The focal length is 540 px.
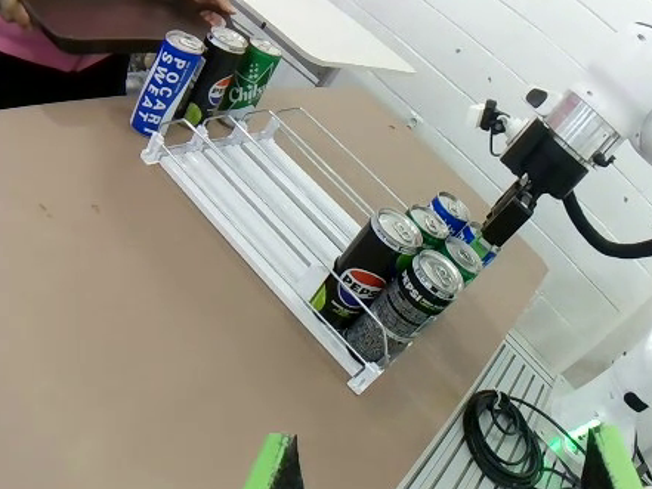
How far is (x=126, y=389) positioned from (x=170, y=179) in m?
0.29

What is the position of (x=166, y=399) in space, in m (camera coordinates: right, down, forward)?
(-0.134, 0.126, 0.417)

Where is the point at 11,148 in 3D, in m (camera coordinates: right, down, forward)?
(-0.345, -0.108, 0.511)

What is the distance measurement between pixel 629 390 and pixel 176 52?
0.88m

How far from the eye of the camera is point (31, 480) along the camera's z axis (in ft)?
1.02

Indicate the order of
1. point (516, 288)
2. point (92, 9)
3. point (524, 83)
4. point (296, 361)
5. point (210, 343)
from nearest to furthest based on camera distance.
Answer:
point (210, 343) → point (296, 361) → point (92, 9) → point (516, 288) → point (524, 83)

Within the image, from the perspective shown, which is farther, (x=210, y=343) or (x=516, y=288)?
(x=516, y=288)

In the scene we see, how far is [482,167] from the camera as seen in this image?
200.2cm

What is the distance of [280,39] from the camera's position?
1.33m

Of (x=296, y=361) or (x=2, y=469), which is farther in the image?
(x=296, y=361)

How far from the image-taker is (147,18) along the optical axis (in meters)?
0.74

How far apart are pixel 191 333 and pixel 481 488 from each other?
1.700 feet

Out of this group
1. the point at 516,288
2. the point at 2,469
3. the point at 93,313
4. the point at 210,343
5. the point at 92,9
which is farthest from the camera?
the point at 516,288

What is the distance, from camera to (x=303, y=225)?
2.249ft

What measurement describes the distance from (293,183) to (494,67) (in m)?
1.43

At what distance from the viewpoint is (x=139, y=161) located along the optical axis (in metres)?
0.61

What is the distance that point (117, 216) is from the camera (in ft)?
1.74

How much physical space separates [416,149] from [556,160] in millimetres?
586

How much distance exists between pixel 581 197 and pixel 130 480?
6.012ft

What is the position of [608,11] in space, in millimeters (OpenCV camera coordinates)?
(965, -833, 1563)

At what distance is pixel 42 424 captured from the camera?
13.52 inches

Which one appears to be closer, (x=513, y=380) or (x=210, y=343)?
(x=210, y=343)

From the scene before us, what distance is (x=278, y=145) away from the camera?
0.80 metres
